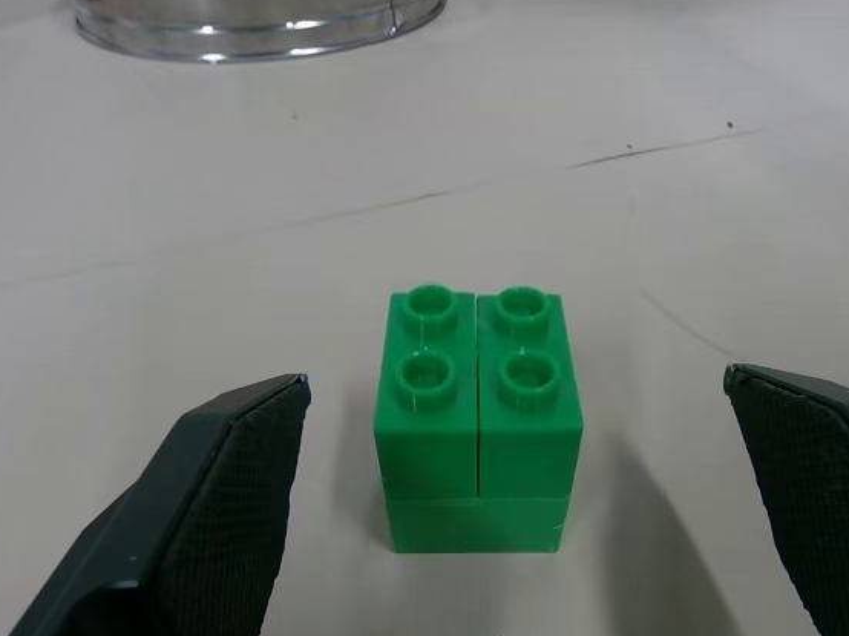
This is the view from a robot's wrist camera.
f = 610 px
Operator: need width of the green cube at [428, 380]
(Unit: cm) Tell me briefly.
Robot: Around 1.6 cm across.
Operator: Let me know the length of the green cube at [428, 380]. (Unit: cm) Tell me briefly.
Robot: Best guess, 3.7 cm.
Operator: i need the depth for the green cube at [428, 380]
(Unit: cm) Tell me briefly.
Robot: Around 10.0 cm.
